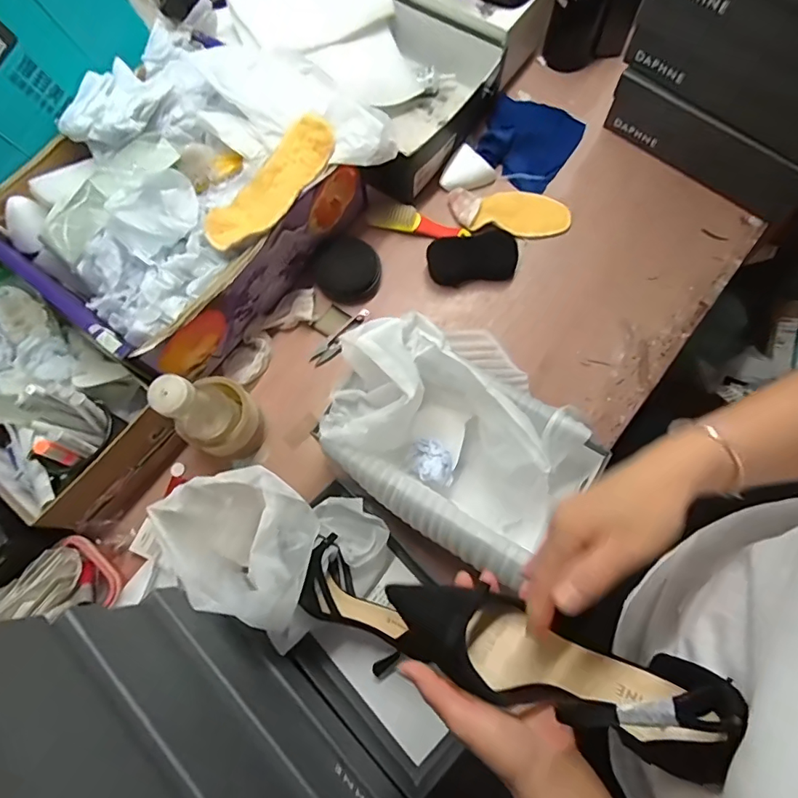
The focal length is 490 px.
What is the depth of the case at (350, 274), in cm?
69.4
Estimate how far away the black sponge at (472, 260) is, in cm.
70.5
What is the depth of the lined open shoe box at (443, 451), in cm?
54.0
